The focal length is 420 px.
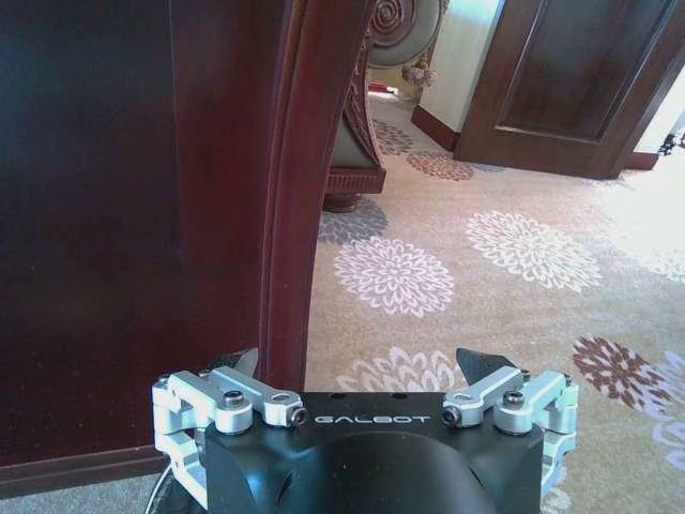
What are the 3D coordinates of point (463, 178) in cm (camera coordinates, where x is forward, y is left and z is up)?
(173.0, -52.4, 33.8)

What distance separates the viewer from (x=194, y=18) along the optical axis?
336 mm

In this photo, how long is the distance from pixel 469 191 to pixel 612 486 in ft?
3.708

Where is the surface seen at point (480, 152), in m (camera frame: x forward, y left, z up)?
(1.879, -0.642, 0.484)

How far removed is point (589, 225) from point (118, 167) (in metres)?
1.653

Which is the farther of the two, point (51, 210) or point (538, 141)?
point (538, 141)

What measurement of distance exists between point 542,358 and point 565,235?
702 millimetres

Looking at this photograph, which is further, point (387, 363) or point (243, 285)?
point (387, 363)

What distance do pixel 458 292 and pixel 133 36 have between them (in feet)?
3.060

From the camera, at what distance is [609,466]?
0.751 metres

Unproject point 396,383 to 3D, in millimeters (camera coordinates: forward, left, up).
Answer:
(814, -115, -241)

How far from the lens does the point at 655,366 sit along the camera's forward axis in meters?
0.990

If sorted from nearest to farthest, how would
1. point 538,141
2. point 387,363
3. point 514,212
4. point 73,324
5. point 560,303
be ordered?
point 73,324, point 387,363, point 560,303, point 514,212, point 538,141

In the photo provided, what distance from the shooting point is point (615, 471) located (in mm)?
745

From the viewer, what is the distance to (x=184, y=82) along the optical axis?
367 millimetres

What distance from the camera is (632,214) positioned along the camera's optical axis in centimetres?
174.4

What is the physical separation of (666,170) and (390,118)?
1.643 metres

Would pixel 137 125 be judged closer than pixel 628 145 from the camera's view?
Yes

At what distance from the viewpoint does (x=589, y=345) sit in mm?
1013

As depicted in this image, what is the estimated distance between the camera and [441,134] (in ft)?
6.596

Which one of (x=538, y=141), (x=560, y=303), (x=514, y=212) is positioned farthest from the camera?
(x=538, y=141)

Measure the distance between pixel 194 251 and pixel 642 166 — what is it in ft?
8.768

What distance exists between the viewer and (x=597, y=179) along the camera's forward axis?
2034mm
